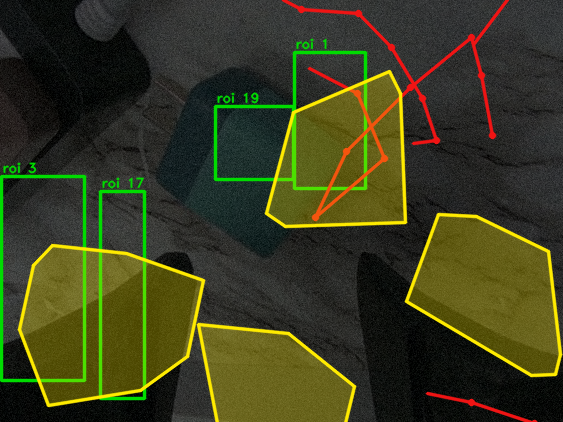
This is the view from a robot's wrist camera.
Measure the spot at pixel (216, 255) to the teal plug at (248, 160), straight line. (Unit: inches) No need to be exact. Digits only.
3

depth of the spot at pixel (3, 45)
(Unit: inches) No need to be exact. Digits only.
6

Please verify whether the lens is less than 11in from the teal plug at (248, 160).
yes

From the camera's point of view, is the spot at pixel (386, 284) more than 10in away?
no

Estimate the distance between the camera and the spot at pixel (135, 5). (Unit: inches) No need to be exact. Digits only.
6

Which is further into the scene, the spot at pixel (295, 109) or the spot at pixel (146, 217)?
spot at pixel (146, 217)

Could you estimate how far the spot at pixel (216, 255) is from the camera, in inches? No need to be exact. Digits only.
8

